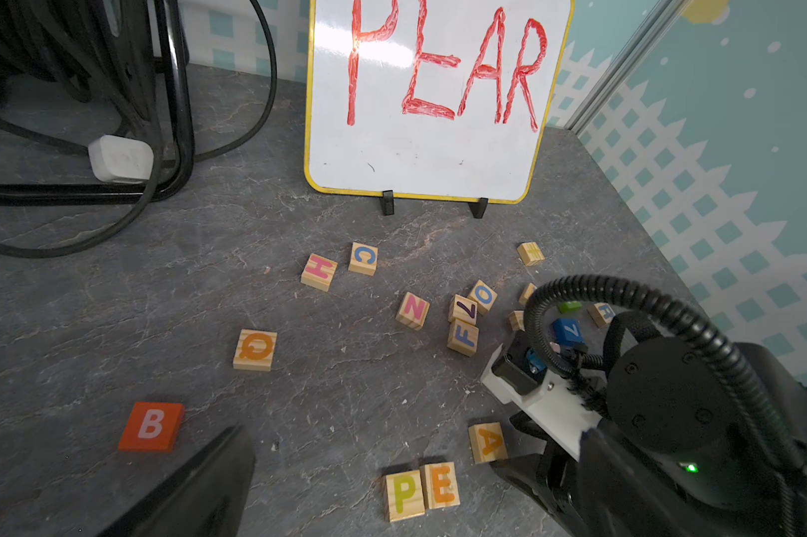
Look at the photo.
**Question:** After going 20 cm forward, am I still short of the block located at (153, 425)? Yes or no?
**Answer:** No.

**Question:** Alignment to the whiteboard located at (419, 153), two components please: lateral and vertical. Give it in cm. Tell me briefly.
**Answer:** You'd go 1.1 cm right and 0.4 cm up.

**Question:** Give the straight-line distance between the blue cube located at (565, 328) and the tool tip. Give it in cm. Tell me briefly.
**Answer:** roughly 39.5 cm

**Question:** How far left or right should I steer the arm to line up with the block located at (153, 425)? Give it in cm. Tell me briefly.
**Answer:** Roughly 18.5 cm left.

